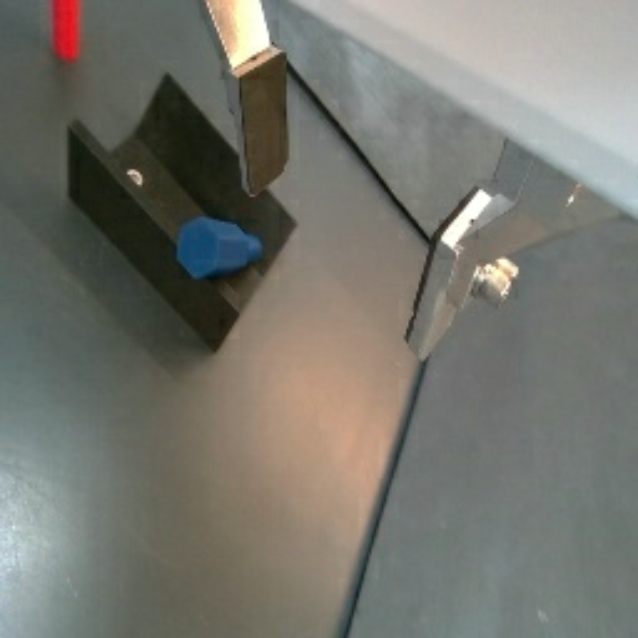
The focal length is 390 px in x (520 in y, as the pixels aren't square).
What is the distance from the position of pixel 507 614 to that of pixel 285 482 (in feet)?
0.48

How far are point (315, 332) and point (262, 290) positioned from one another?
48 mm

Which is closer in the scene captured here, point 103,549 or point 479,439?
point 103,549

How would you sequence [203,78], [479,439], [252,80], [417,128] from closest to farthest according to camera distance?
[252,80]
[479,439]
[203,78]
[417,128]

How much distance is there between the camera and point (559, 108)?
0.06 m

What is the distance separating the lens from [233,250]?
21.3 cm

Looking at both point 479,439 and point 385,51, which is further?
point 479,439

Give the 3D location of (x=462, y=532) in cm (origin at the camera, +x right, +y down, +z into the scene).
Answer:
(10.2, 10.7, 26.3)

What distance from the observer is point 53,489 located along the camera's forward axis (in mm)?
196

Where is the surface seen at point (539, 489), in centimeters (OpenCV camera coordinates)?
(15.9, 8.8, 27.0)

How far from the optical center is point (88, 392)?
8.55 inches

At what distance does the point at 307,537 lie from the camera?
0.832 ft

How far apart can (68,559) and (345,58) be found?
37.9 centimetres

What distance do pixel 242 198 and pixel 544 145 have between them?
9.37 inches

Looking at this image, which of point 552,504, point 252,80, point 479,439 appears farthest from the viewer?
point 479,439

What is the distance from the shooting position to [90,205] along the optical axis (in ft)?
0.79

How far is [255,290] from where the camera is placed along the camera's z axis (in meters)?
0.28

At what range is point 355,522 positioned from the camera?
0.27 meters

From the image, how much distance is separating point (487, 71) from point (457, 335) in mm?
318

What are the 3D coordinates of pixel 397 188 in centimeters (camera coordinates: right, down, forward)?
(9.0, -10.5, 40.7)

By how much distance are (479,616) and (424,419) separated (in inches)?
4.43

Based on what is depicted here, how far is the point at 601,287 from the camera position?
1.198ft

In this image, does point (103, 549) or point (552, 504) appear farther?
point (552, 504)
